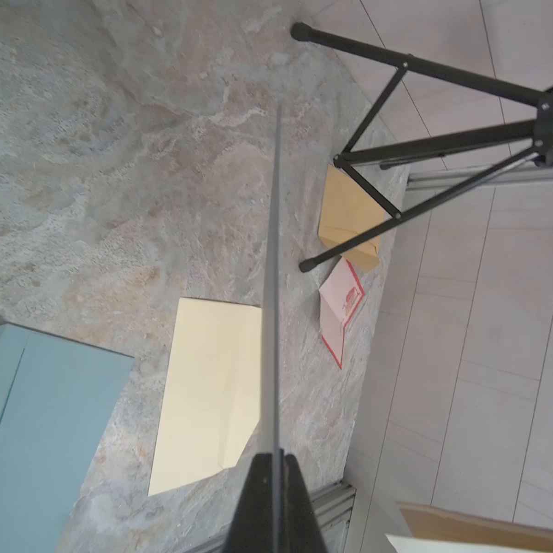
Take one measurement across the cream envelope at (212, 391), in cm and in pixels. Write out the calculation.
True size ≈ 22.0 cm
Edges: (199, 479), (227, 303)
Size in the image = sqrt((227 - 199)^2 + (479 - 303)^2) = 178 px
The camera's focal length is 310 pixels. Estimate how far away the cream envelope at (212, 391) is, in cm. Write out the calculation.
Depth = focal length * true size / size in the image = 310 * 22.0 / 178 = 38.3 cm
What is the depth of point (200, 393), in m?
0.389
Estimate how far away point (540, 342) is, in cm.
58.0
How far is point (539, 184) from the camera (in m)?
0.619
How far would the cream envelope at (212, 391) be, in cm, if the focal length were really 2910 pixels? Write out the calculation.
Depth = focal length * true size / size in the image = 2910 * 22.0 / 178 = 359.7 cm
